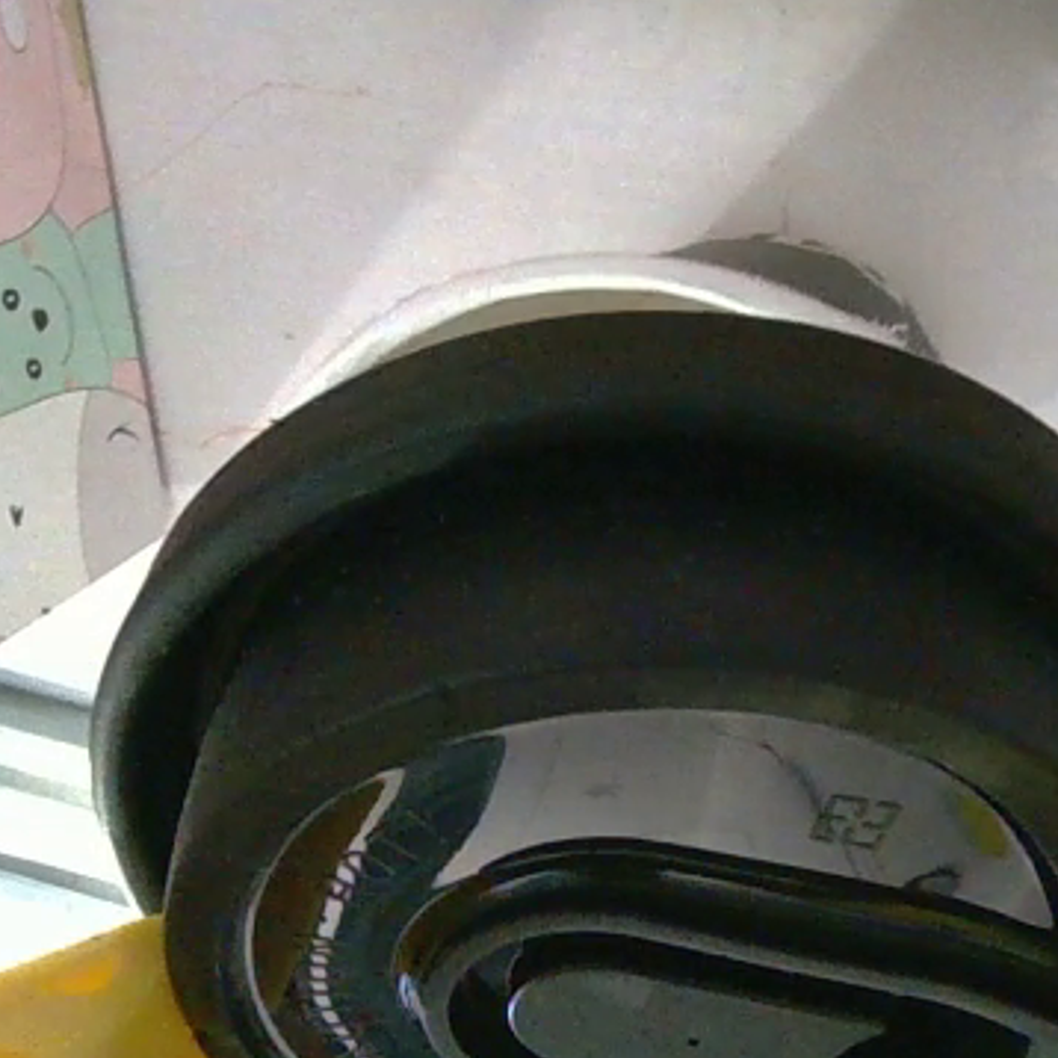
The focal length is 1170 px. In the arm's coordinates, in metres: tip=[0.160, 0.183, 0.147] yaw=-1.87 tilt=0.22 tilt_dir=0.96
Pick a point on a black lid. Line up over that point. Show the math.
Black lid: at (657, 752)
Where the gripper would land: (666, 985)
Error right in the image ≈ 0.002 m
Error up in the image ≈ 0.029 m
Image right, in the arm's axes = (cos(yaw), sin(yaw)) = (cos(-1.87), sin(-1.87)) = (-0.295, -0.956)
Image up, in the arm's axes = (-sin(yaw), cos(yaw)) = (0.956, -0.295)
Move = error right · image right + error up · image up = 0.002 · (-0.295, -0.956) + 0.029 · (0.956, -0.295) = (0.027, -0.010) m
Target = tip + move = (0.160, 0.183) + (0.027, -0.010) = (0.187, 0.173) m
Distance to move = √(0.027² + (-0.010)²) = 0.029 m
Lined up to begin with (within 0.02 m)? 0.029 ≥ 0.02, so no
